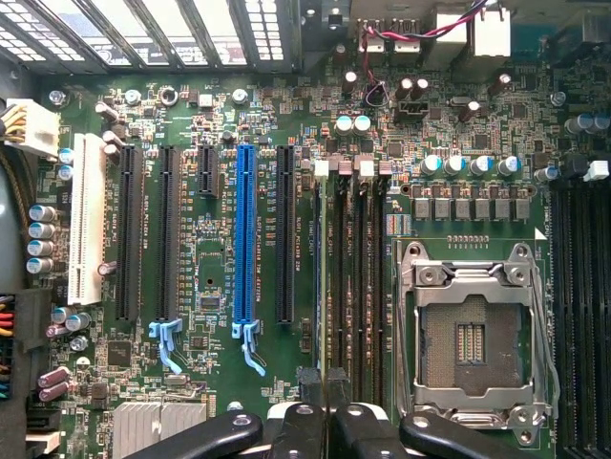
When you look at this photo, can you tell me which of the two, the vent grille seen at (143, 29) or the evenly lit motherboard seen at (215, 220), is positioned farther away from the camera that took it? evenly lit motherboard
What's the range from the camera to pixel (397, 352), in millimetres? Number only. 192
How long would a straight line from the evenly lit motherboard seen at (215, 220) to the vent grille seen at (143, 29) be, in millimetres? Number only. 94
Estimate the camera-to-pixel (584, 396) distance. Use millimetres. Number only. 189
